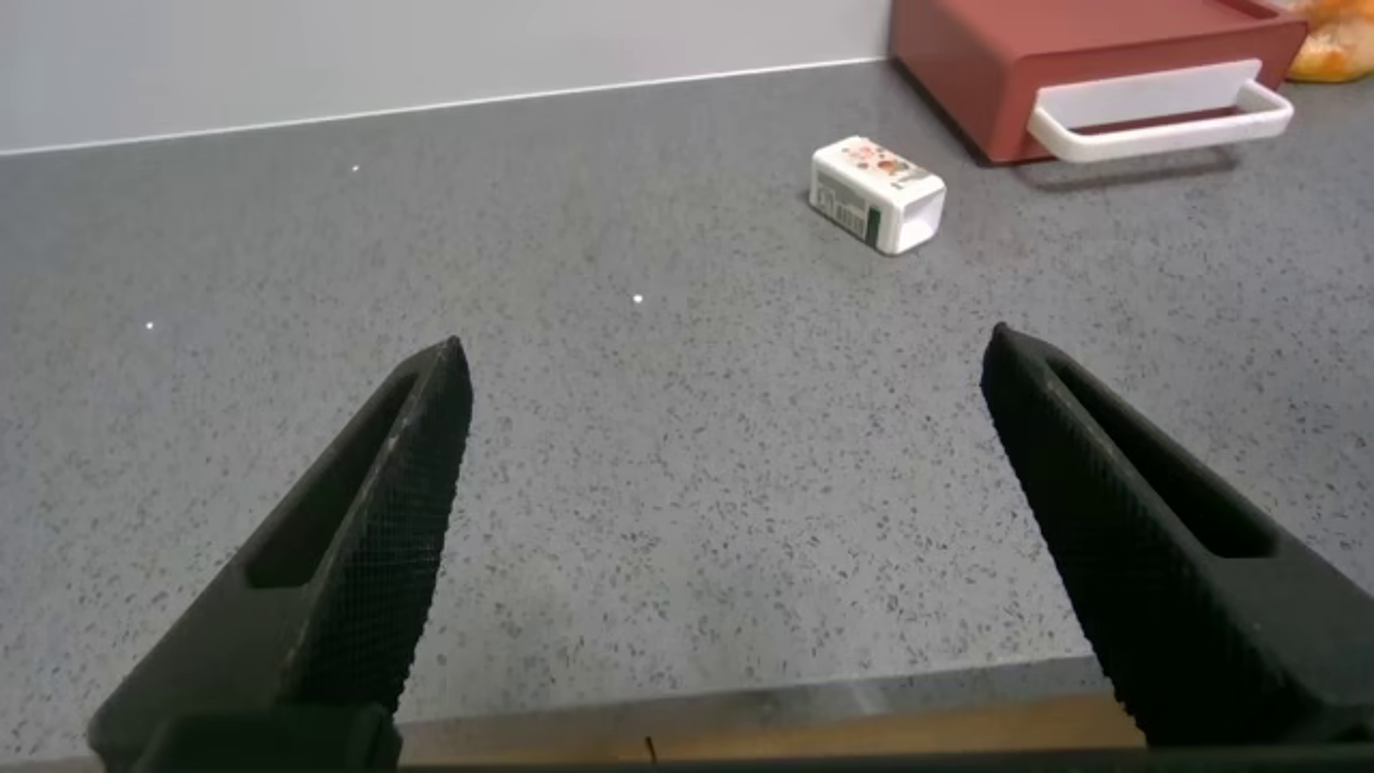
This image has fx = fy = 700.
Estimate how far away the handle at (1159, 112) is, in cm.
42.9
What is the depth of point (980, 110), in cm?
48.5
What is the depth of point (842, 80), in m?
0.62
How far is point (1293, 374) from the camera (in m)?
0.34
